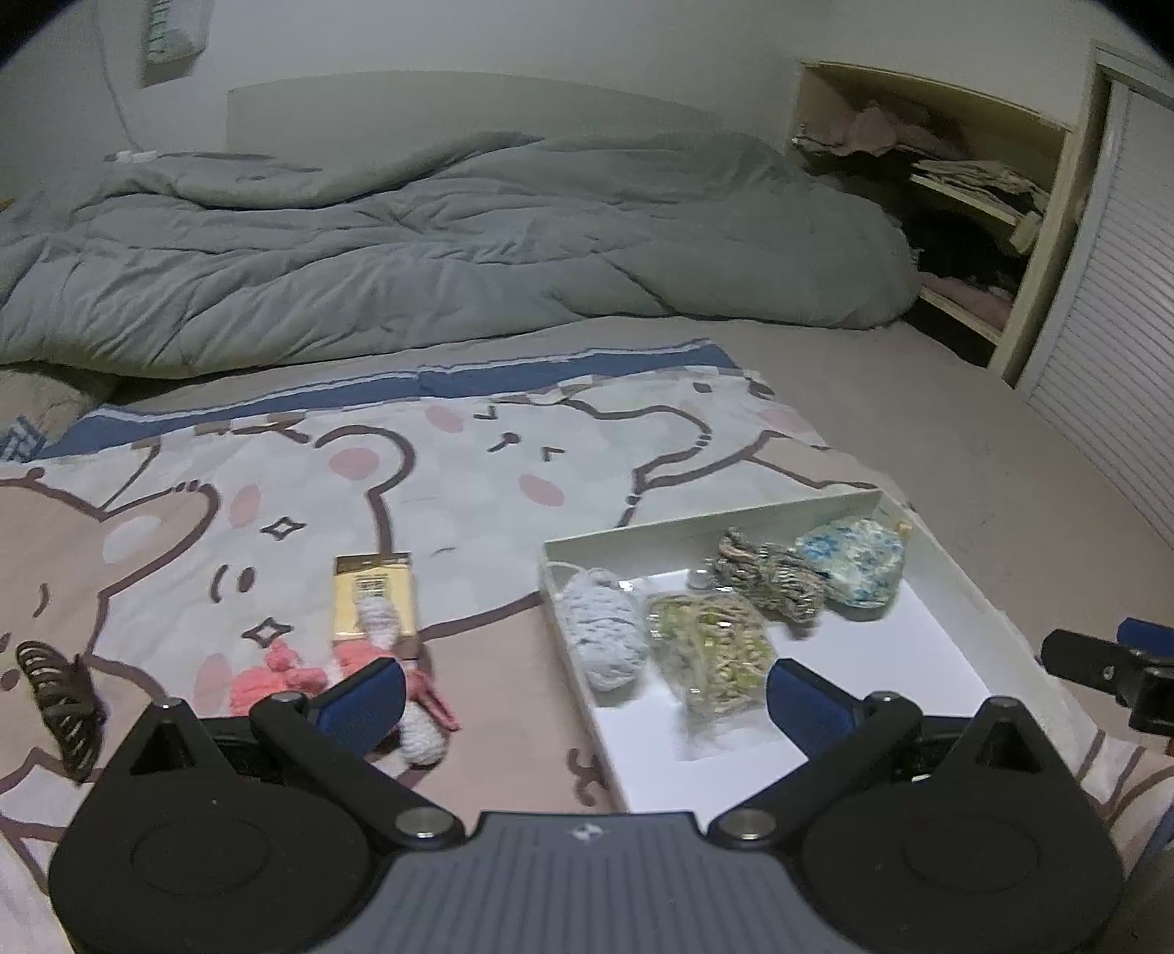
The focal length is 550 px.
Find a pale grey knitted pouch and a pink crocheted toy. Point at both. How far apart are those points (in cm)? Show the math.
Pale grey knitted pouch: pixel (604, 635), depth ≈ 31.4 cm
Pink crocheted toy: pixel (274, 678), depth ≈ 25.1 cm
Offset across the image ≈ 17.8 cm
Depth offset = 31.4 − 25.1 = 6.3 cm
Total distance = √(offset across the image² + depth offset²) = √(17.8² + 6.3²) = 18.9 cm
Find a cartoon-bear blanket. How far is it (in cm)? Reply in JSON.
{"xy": [456, 470], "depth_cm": 46.6}
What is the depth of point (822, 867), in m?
0.049
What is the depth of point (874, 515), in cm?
45.0
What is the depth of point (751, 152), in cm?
98.6
